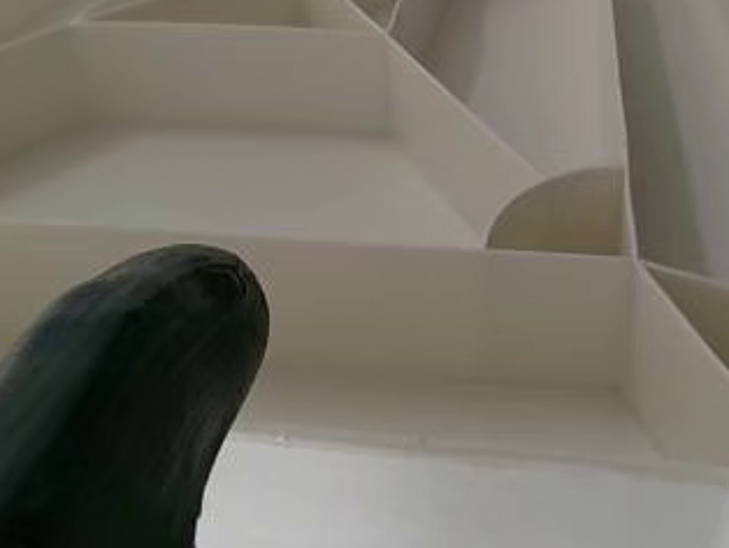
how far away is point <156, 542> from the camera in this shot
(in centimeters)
7.9 cm
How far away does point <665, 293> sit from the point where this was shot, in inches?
5.6 in
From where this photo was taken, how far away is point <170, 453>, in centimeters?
8.1 cm
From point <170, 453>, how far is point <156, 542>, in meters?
0.007 m
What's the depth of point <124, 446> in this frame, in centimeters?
7.4 cm
